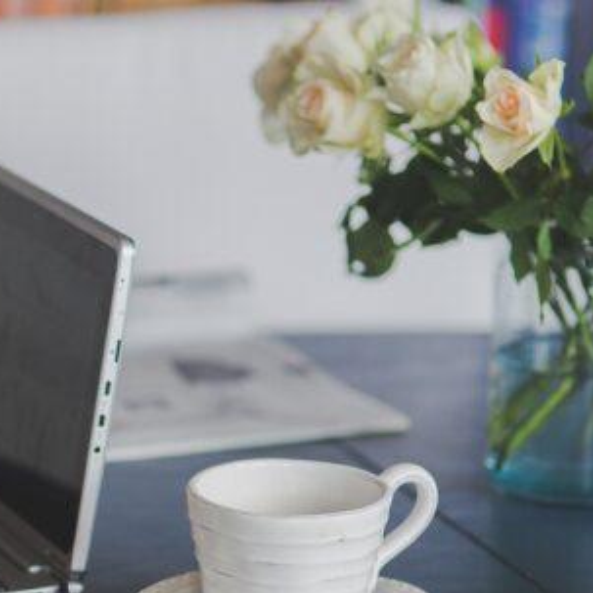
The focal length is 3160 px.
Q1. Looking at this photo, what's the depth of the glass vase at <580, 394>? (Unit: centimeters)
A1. 170.6 cm or so.

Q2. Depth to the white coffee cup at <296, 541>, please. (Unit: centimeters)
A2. About 145.6 cm from the camera.

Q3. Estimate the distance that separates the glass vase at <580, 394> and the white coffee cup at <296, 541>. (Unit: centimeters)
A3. Around 31.9 cm.

